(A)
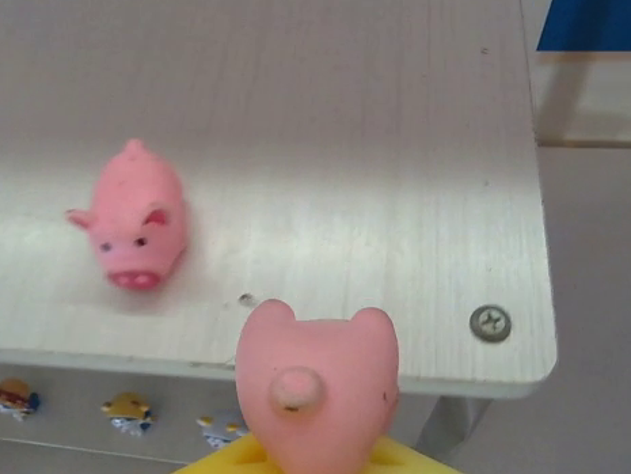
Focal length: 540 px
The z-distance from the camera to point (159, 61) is 0.24 m.
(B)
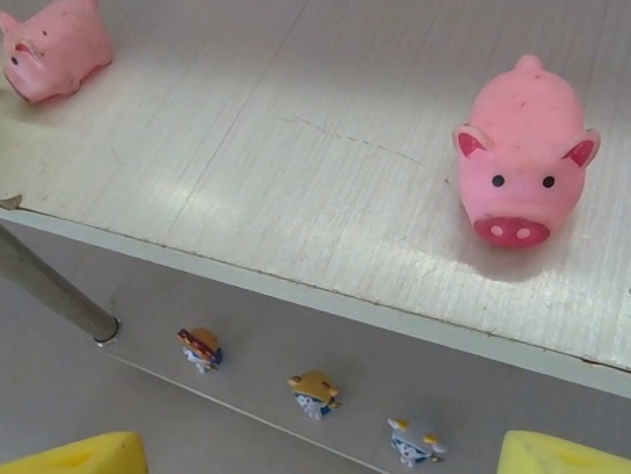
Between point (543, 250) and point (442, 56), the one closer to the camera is point (543, 250).
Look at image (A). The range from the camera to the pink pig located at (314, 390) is 0.07 m.
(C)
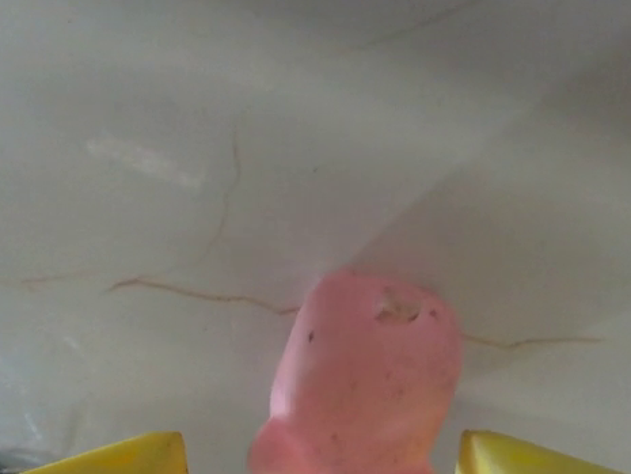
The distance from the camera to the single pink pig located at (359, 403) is 0.09 m.
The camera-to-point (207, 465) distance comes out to 0.13 m.
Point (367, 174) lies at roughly 0.09 m from the camera.
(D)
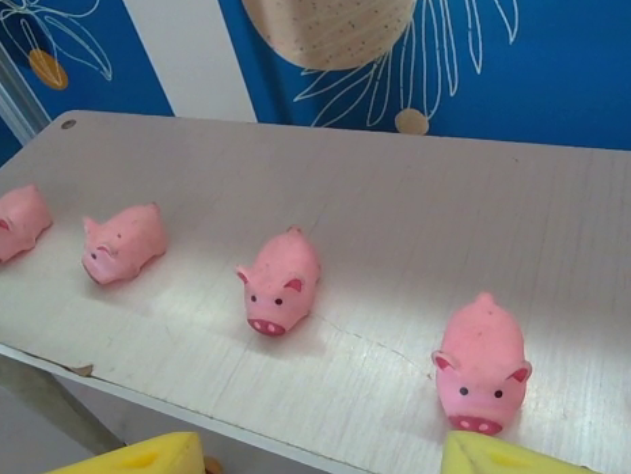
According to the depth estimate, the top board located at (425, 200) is 0.28 m from the camera.
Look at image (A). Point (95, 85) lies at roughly 0.24 m from the camera.
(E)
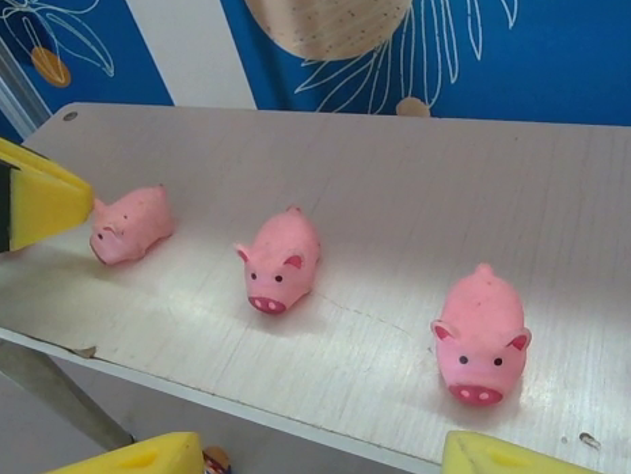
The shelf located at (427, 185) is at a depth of 0.28 m.
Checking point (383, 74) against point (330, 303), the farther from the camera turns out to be point (383, 74).
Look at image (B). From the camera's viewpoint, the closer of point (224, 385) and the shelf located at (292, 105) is the shelf located at (292, 105).
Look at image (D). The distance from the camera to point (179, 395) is 0.23 m.
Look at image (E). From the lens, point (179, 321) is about 0.25 m away.
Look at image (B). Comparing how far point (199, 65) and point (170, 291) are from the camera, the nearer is point (199, 65).
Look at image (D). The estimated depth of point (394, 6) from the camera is 0.47 m.
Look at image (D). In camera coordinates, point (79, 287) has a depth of 0.29 m.
